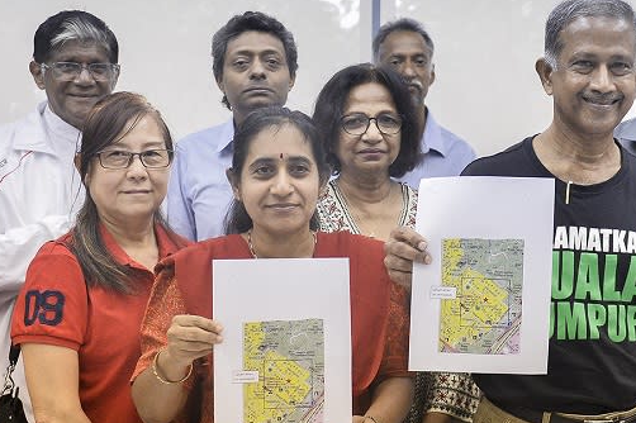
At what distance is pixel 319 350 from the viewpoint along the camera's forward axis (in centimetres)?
222

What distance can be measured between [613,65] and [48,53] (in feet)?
6.30

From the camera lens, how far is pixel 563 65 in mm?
2260

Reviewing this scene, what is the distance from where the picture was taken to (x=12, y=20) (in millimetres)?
3643

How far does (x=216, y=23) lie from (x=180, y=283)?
164 centimetres

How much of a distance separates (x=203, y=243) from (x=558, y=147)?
3.09 ft

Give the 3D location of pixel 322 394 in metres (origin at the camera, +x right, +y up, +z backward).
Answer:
(0.01, -0.43, -2.21)

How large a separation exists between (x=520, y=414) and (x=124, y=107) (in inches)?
55.6

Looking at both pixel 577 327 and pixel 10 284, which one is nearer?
pixel 577 327

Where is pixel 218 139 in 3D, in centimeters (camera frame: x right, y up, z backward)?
(-31, 23, -300)

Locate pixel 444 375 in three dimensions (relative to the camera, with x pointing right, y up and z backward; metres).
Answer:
(0.36, -0.47, -2.65)

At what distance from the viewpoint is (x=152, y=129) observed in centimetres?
270

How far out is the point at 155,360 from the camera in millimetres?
2221

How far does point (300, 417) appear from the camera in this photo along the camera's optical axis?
7.19ft

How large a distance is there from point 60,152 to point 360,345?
128 cm

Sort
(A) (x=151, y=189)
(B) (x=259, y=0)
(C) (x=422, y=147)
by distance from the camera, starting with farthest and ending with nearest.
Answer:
(B) (x=259, y=0) > (C) (x=422, y=147) > (A) (x=151, y=189)

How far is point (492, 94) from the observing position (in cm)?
378

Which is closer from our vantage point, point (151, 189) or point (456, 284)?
point (456, 284)

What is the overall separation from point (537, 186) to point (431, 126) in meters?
1.22

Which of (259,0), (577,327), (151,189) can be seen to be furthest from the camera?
(259,0)

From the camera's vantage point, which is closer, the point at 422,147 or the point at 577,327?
the point at 577,327

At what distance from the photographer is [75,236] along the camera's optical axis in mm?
2631

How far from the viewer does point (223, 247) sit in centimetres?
242
